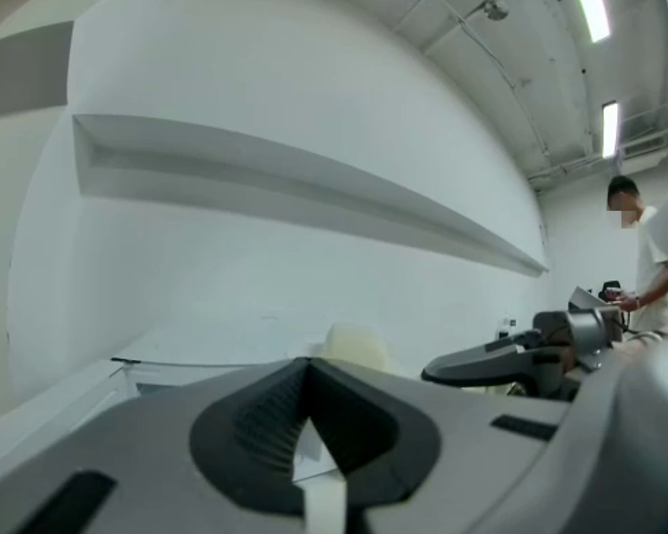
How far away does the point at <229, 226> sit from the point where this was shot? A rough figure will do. Somewhere near 37 centimetres.
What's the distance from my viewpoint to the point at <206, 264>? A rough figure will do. Depth: 35 centimetres.
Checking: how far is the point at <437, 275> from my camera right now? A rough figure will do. Around 74 centimetres.
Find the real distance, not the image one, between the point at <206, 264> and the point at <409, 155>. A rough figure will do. About 62 centimetres apart.
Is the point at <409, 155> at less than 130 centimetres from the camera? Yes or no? Yes
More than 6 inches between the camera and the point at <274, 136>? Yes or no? Yes
